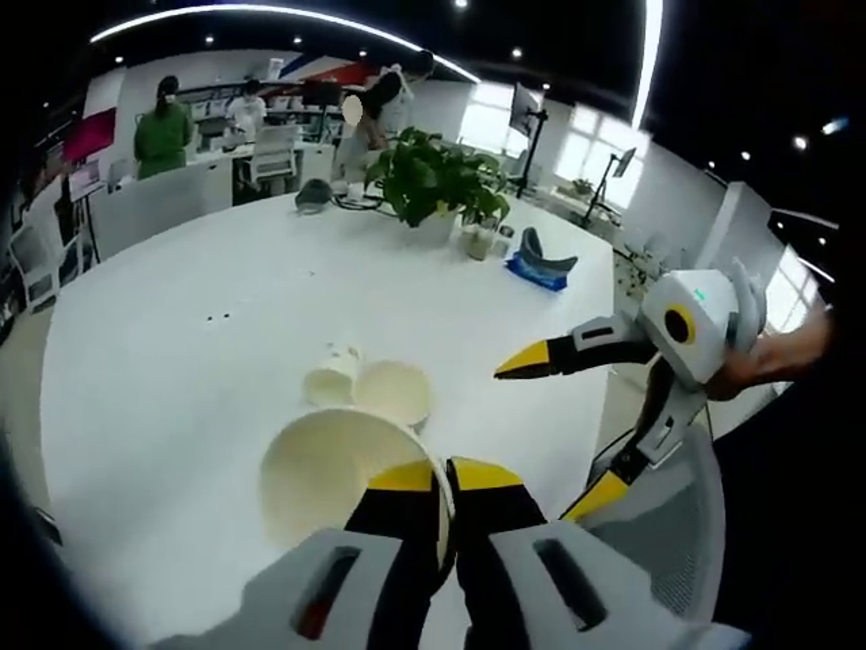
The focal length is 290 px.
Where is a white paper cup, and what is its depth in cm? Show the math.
Location: (393, 389)
Opposite edges: (359, 375), (430, 405)
Size in the image = √((430 - 359)² + (405 - 375)²) = 77 px
Real size ≈ 7.0 cm
Distance = focal length · real size / size in the image = 290 · 7.0 / 77 = 26.4 cm
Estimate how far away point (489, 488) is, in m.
0.079
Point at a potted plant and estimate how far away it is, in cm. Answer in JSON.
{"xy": [435, 182], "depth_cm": 62.8}
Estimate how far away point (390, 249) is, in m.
0.712
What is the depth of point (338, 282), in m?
0.548
